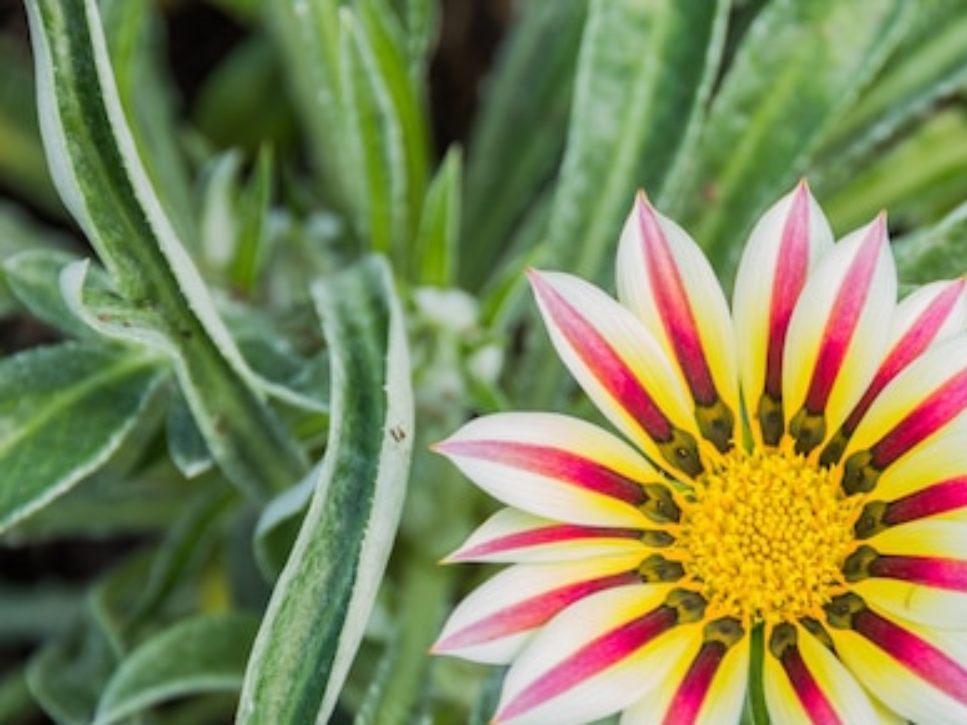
Let me know the depth of the pink striped petal near (773, 301).
(a) 0.36 m
(b) 0.78 m
a

What's the biggest dimension of the pink striped petal near (773, 301)?
(a) 0.03 m
(b) 0.12 m
(c) 0.06 m
a

teleop here, will the yellow flower center near (765, 536) fit between the pads at 0.012 m open?
(a) No
(b) Yes
a

How far is the green leaf near (331, 551) located from the yellow flower center near (765, 536)?
(a) 0.10 m
(b) 0.20 m
(c) 0.05 m
(d) 0.03 m
c

